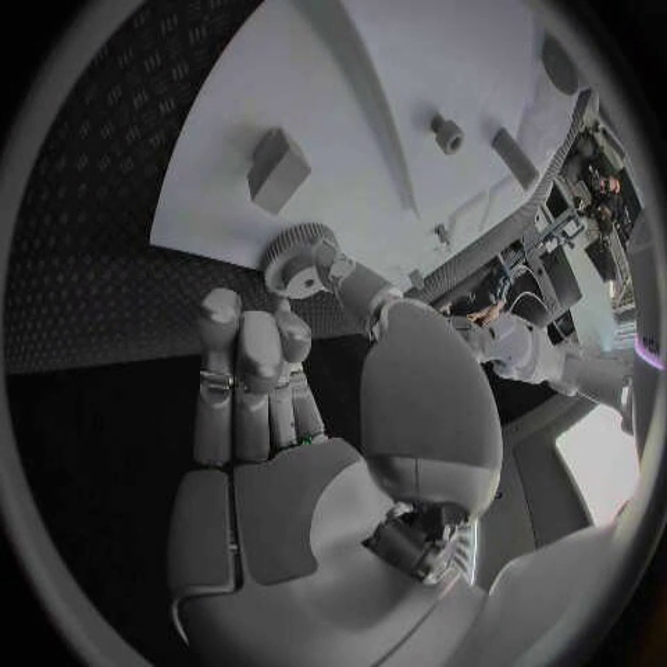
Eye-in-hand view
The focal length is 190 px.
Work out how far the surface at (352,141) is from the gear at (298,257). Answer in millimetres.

66 mm.

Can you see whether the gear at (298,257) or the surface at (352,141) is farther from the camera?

The gear at (298,257).

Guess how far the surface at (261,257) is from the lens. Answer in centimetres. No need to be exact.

12 cm.

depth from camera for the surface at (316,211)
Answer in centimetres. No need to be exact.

11 cm.

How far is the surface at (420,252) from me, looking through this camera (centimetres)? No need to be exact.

23 cm.

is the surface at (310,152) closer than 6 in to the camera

Yes.

